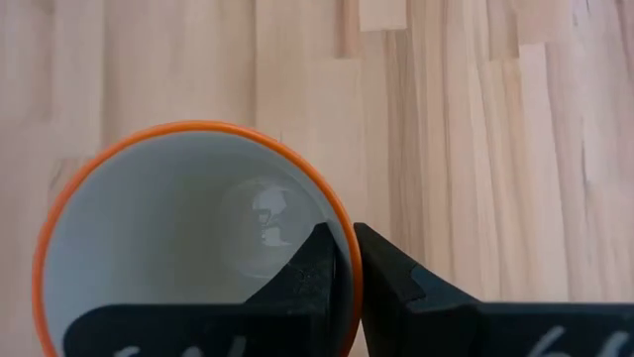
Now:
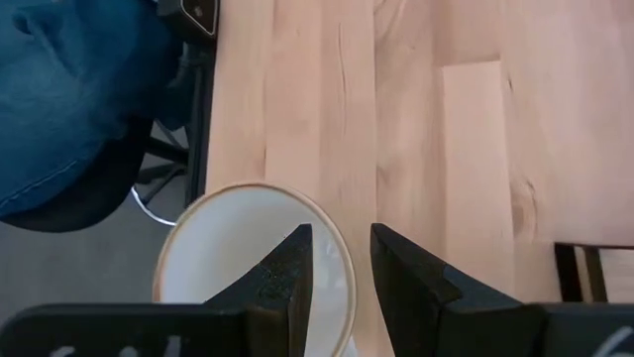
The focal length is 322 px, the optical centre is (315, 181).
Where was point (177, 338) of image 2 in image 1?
on the gripper
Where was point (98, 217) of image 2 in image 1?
out of view
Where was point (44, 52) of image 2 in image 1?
out of view
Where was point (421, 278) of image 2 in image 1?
on the gripper
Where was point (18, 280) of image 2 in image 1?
out of view
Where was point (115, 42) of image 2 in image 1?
out of view
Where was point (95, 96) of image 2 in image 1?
out of view
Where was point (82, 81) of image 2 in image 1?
out of view
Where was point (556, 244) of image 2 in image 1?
out of view
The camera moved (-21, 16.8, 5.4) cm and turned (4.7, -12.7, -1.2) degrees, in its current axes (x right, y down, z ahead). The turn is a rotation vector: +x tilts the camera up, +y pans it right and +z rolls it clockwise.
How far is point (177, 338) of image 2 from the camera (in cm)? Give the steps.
Match in image 1: it moves with the camera, so can't triangulate
Estimated depth ≈ 3.6 cm
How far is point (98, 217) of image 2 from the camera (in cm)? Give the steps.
Match in image 1: out of view, so can't triangulate
Estimated depth ≈ 57.4 cm
